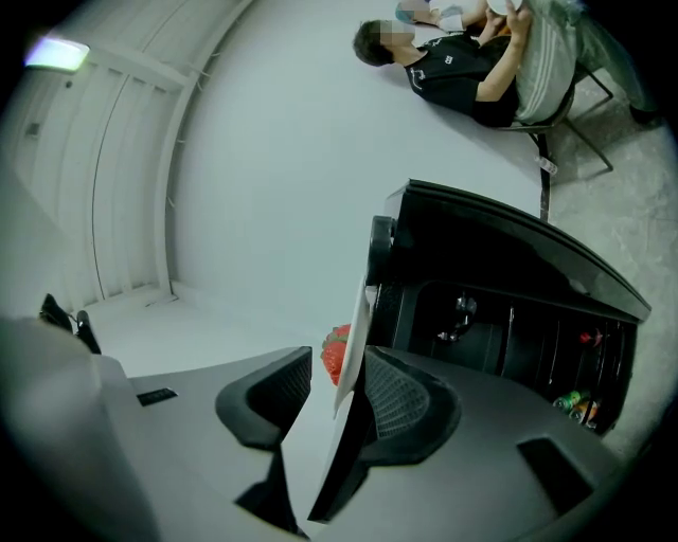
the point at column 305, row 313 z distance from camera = 35 inches.
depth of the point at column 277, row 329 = 37 inches.
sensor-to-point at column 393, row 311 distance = 5 inches.
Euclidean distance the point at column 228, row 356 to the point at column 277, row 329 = 13 inches.
